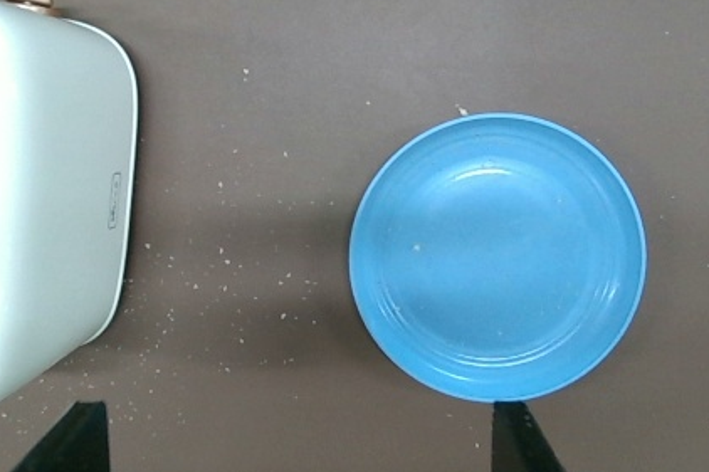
To line up with the blue plate at (498, 257), the gripper must shift right.
The fingertips would draw level with the blue plate at (498, 257) after a forward move of 290 millimetres.
The gripper's remaining advance to be level with the white toaster at (36, 195) is 167 millimetres.
To line the gripper up with the white toaster at (36, 195), it should move 145 millimetres left and 34 millimetres up.
